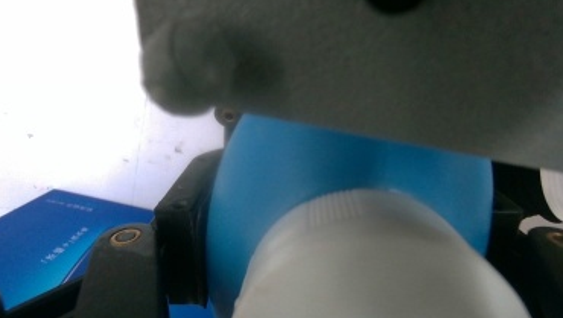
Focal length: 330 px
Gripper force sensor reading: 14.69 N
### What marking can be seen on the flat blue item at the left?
It has small white writing printed on it.

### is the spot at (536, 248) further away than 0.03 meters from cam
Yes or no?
yes

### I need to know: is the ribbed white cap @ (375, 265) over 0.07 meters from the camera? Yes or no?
no

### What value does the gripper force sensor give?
The gripper force sensor reads 14.69 N.

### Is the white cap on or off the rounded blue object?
The white cap appears to be on the blue object.

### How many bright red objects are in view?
None.

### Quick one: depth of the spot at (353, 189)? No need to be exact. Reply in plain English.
I'd estimate 0.08 meters.

